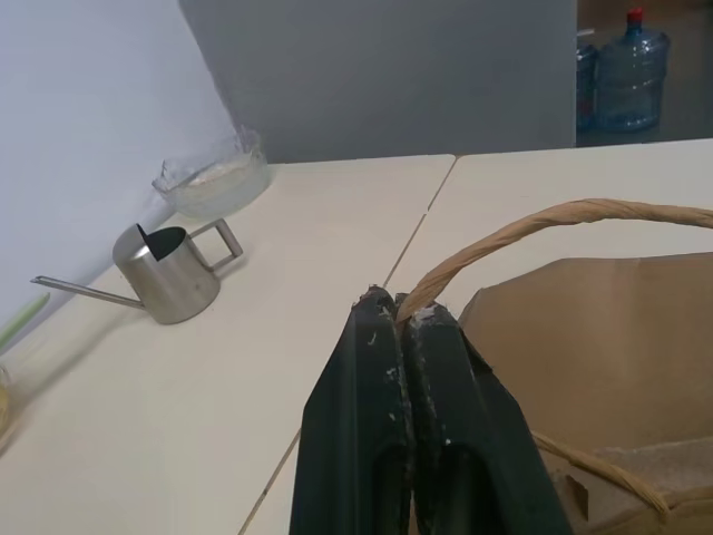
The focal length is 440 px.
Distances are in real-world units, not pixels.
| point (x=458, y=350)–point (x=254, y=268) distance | 42.4 cm |
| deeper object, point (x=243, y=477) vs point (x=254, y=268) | point (x=254, y=268) |
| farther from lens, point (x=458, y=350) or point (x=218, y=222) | point (x=218, y=222) |
